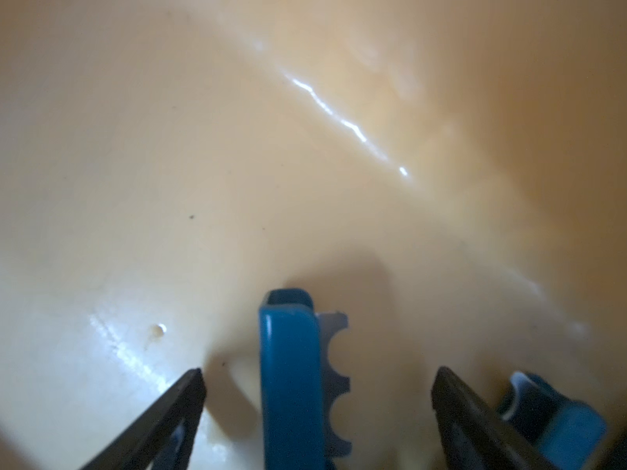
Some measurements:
Q: Distance of the spot at pixel column 118, row 194 from the lens?
A: The camera is 10.1 centimeters from the spot at pixel column 118, row 194.
Q: Depth of the spot at pixel column 400, row 340 from the viewer?
A: The spot at pixel column 400, row 340 sits about 10.2 centimeters away.
Q: depth of the spot at pixel column 39, row 300
A: That's 10.2 centimeters.
Q: What's the z-distance of the spot at pixel column 579, row 316 from the camera?
A: That's 10.1 centimeters.
Q: Can you tell how far the spot at pixel column 312, row 200 is from the camera?
A: Somewhere near 10.1 centimeters.
Q: Could you estimate how far the spot at pixel column 355, row 163 is from the camera?
A: About 10.1 centimeters.
